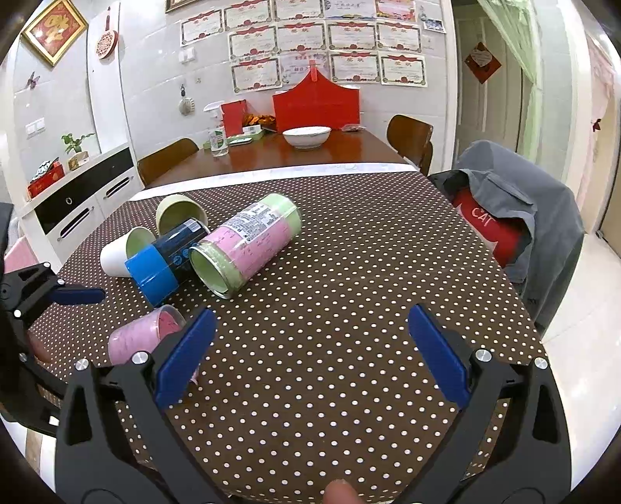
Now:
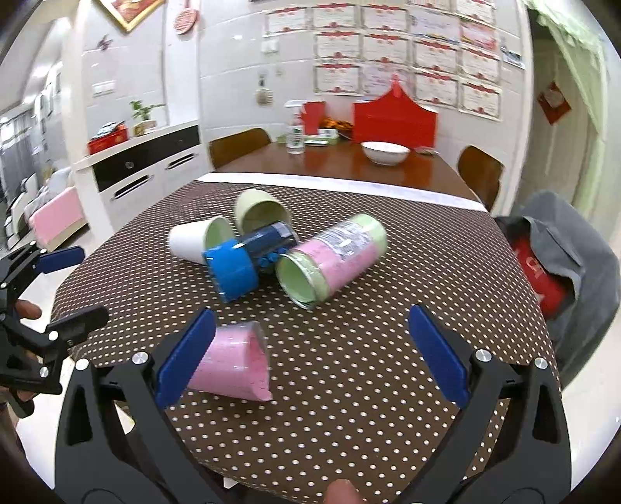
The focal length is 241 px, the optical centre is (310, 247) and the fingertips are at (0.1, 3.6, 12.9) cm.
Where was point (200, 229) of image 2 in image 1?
[124, 243]
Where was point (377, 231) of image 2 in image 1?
[287, 207]
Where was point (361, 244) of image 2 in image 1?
[267, 221]
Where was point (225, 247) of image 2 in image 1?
[142, 253]
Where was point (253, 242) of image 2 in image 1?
[167, 243]
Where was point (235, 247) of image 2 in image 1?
[151, 251]
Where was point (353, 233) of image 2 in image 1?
[258, 213]
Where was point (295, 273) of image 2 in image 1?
[206, 263]
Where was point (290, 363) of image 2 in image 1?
[217, 355]
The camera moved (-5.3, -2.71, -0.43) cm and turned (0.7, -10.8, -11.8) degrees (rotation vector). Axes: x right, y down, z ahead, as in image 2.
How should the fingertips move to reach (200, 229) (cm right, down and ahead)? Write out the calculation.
Match in image 1: (124, 243)
Lens distortion: too large to triangulate
Estimated depth ≈ 31.8 cm
Right of the camera ≈ -15.6 cm
Down from the camera ≈ -2.5 cm
From the fingertips = (right, down, depth) - fingertips = (-15.6, -2.5, 31.8) - (0.1, 3.6, 12.9) = (-15.7, -6.1, 18.9) cm
If I closed now, would that point be between the fingertips? no
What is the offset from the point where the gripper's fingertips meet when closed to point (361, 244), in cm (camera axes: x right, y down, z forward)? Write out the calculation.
Match in image 1: (267, 221)
Lens distortion: small
Corrected for the turn = (267, 221) rotated by (-0.7, 10.8, 11.8) degrees = (318, 221)
Shift in x = 318 - 361 = -43 px
Pixels from centre = 318 - 310 = 8 px
Depth = (focal length * move right - pixels from centre * move ahead) / shift = (241 * (-5.3) - 8 * (-0.43)) / (-43) = (-1277.3 - (-3.44)) / (-43) = -1273.86 / (-43) = 29.6 cm
Right of the camera = (x - centre x) * depth / focal length = (361 - 310) * 29.6 / 241 = 6.3 cm
Down from the camera = (y - centre y) * depth / focal length = (244 - 247) * 29.6 / 241 = -0.4 cm
From the fingertips = (right, down, depth) - fingertips = (6.3, -0.4, 29.6) - (0.1, 3.6, 12.9) = (6.2, -4.0, 16.7) cm
If I closed now, would that point be between the fingertips? no
